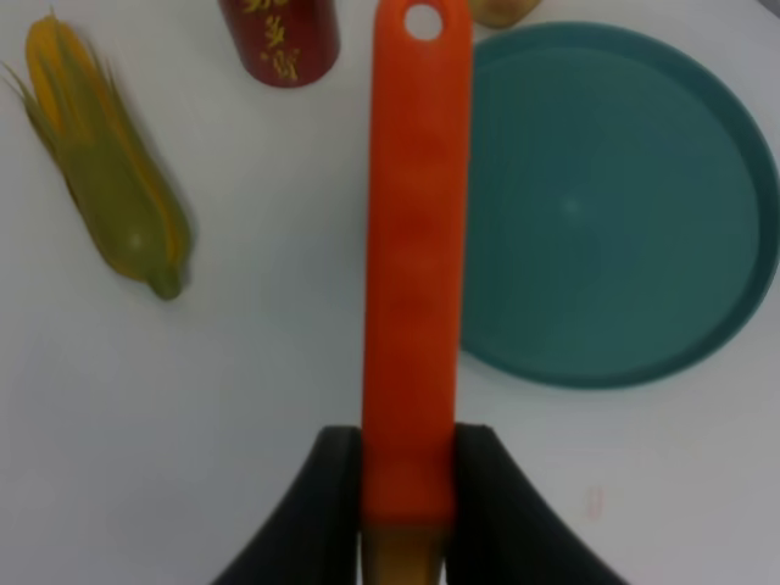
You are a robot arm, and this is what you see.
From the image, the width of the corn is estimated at 46 mm.
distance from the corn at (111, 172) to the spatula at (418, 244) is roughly 327 mm
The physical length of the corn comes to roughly 178 mm.
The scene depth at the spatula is 104 mm.
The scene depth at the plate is 416 mm.
